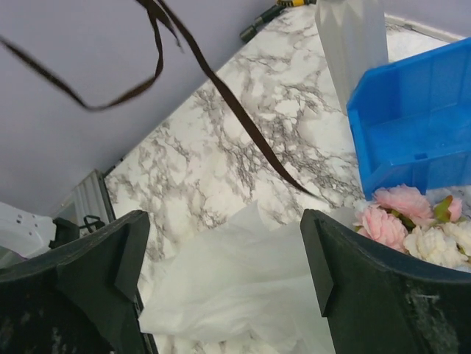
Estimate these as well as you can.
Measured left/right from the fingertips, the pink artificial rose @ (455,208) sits 25.5 cm right.
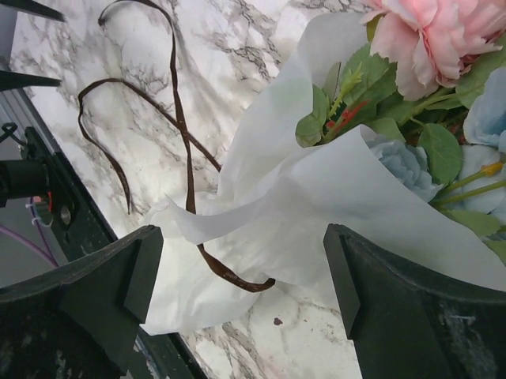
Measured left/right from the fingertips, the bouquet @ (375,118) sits 8.0 cm right.
